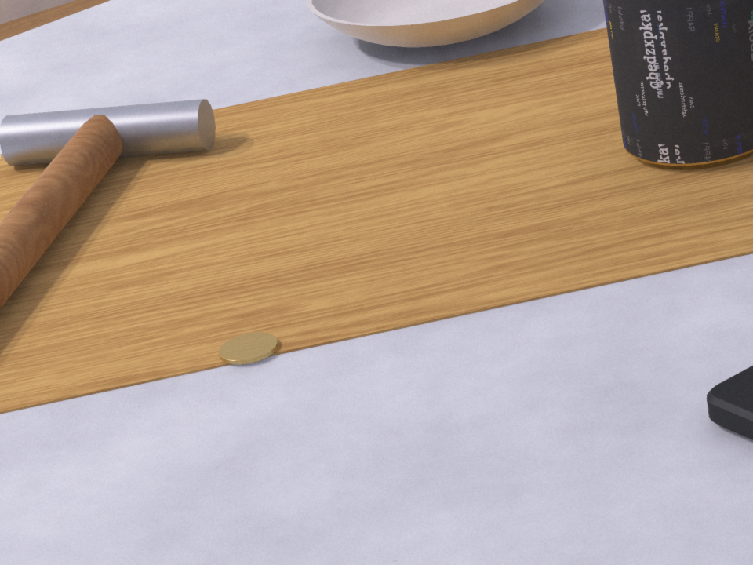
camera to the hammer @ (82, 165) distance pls roughly 3.9 ft
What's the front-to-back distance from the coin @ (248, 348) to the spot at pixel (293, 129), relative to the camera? roughly 0.8 ft
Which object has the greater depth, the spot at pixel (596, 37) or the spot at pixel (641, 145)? the spot at pixel (596, 37)
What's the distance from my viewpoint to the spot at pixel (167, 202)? roughly 3.9 ft
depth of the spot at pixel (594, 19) roughly 4.4 ft
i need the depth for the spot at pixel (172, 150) roughly 4.1 ft
